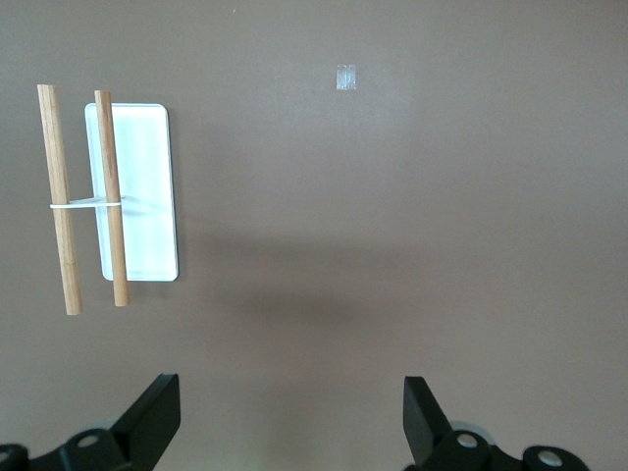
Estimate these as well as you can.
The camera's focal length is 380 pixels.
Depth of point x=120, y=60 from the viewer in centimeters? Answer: 48.5 cm
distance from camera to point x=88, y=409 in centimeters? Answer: 58.5 cm
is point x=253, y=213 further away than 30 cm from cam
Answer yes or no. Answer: yes
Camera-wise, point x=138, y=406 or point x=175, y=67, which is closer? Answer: point x=138, y=406
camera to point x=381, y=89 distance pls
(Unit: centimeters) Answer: 48.9 cm
